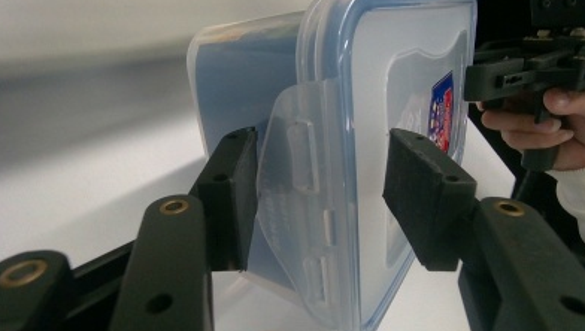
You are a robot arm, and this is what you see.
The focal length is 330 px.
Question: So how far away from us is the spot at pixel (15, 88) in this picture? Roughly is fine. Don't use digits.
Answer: one hundred fifty-five millimetres

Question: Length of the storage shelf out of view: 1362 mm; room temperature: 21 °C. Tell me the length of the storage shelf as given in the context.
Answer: 1362 mm

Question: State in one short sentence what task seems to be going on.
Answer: A gripper is grasping or handling a clear plastic container.

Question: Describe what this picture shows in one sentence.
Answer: Black gripper jaws are on either side of a clear plastic container with a lid on a white surface, while a hand and another black gripper device are visible at the right.

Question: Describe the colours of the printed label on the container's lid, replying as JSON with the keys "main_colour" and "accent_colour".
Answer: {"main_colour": "blue", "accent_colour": "red"}

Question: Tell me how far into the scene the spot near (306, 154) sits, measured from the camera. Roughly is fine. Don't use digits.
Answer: one hundred two millimetres

